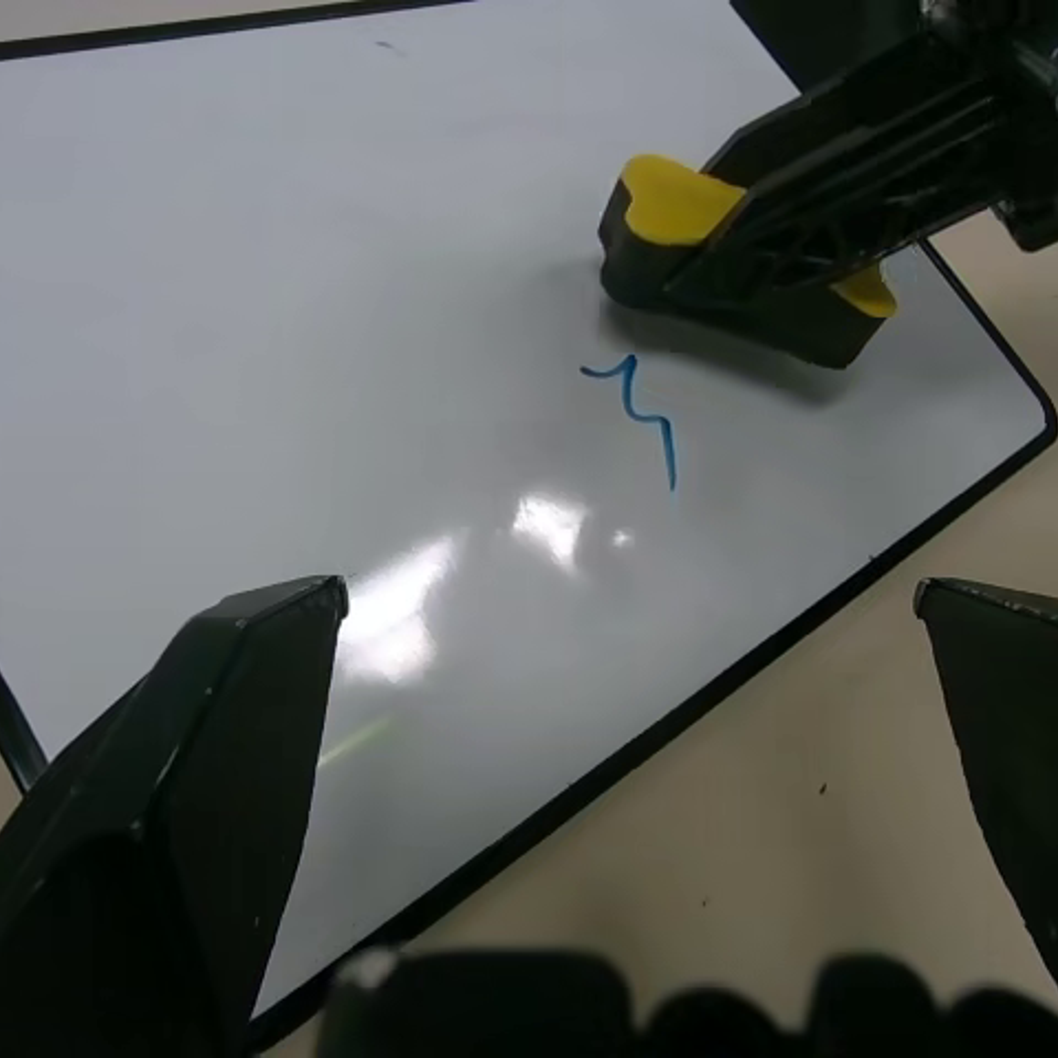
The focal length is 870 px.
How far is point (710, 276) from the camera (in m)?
0.188
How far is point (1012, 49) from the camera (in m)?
0.155
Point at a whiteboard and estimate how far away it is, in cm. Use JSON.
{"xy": [256, 333], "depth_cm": 18.0}
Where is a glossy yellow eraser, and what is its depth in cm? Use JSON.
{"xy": [679, 208], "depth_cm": 19.0}
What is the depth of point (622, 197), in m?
0.193
